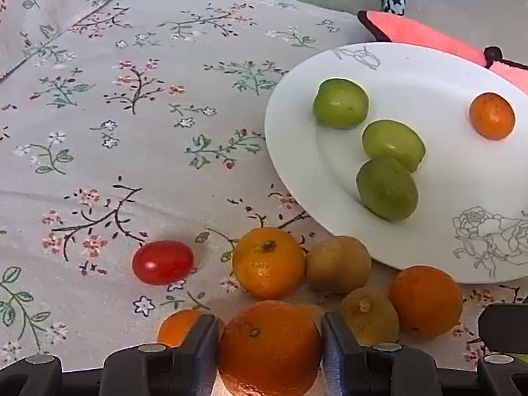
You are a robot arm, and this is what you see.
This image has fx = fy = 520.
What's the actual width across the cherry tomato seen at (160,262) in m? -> 0.027 metres
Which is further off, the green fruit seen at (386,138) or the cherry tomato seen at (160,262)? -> The green fruit
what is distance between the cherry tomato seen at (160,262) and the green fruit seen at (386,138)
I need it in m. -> 0.139 metres
